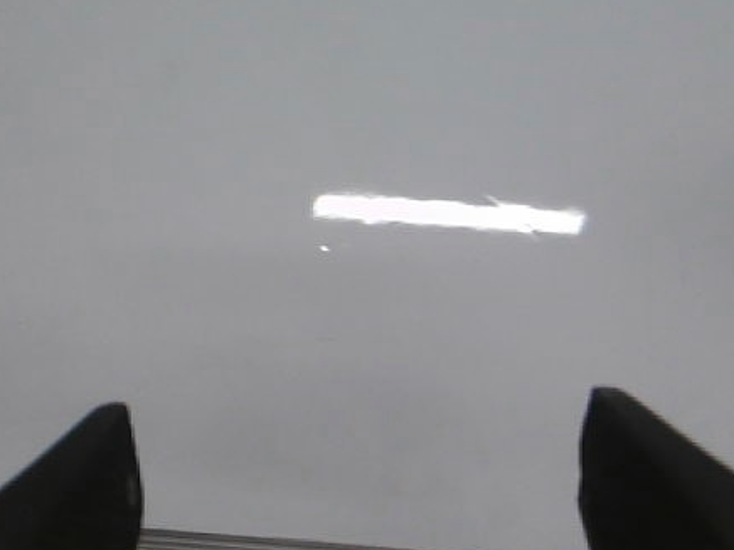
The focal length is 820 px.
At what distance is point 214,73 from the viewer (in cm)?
35.5

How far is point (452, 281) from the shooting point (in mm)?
357

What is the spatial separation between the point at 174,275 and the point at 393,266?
0.10 meters

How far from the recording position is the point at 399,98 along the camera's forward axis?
35.3cm

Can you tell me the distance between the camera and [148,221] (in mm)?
360

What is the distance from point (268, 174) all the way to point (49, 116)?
10.0 centimetres

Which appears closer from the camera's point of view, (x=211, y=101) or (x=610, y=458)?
(x=610, y=458)

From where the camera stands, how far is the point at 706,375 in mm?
355

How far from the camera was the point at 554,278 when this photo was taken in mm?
355

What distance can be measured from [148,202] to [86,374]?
0.08 meters

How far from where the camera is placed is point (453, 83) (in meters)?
0.35

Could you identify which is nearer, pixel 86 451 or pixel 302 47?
pixel 86 451

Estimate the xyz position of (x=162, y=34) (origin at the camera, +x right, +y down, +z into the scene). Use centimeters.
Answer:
(-8.9, -10.5, 35.5)

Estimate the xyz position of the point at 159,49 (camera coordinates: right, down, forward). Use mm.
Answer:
(-91, -99, 356)

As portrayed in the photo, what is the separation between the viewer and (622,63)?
348 millimetres

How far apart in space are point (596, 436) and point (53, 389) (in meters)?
0.31

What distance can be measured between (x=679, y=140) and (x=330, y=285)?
0.16 metres

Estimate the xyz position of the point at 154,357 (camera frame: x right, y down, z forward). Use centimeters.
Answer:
(-9.3, 3.6, 36.4)

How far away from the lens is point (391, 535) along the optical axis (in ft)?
1.20

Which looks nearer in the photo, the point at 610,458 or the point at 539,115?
the point at 610,458

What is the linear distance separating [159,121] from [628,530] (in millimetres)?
299
